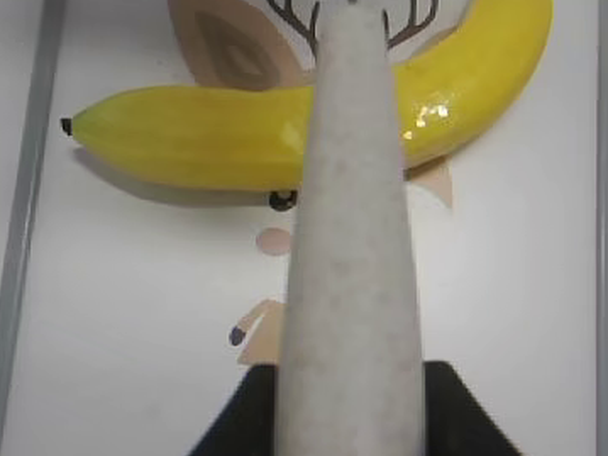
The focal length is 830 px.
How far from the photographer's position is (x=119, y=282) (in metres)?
0.300

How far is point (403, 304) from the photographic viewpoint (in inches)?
4.20

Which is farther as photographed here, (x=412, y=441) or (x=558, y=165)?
(x=558, y=165)

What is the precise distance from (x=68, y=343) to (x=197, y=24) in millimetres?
127

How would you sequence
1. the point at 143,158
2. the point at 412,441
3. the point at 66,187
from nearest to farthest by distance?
1. the point at 412,441
2. the point at 143,158
3. the point at 66,187

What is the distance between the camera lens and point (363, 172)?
117 mm

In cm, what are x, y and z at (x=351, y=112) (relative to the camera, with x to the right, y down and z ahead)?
(0.7, -1.7, 12.5)

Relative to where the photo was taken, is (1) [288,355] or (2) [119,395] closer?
(1) [288,355]

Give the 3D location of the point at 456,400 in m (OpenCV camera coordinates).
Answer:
(0.019, 0.022, 0.102)

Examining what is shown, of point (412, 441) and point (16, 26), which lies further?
point (16, 26)

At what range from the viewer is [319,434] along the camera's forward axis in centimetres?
9.5

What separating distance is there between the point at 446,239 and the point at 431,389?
0.677ft

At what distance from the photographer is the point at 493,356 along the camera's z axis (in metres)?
0.299

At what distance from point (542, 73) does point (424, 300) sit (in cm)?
10.3

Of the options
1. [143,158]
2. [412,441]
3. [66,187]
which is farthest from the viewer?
[66,187]

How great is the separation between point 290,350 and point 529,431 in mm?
214

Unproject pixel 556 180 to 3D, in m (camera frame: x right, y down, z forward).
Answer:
(0.097, -0.018, 0.315)

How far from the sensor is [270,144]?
0.282 meters

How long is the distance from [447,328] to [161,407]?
0.105 m

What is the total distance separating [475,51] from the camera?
294 mm

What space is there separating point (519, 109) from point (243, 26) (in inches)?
4.38

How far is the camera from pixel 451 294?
0.995 feet

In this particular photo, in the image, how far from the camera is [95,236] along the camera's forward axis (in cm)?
30.3
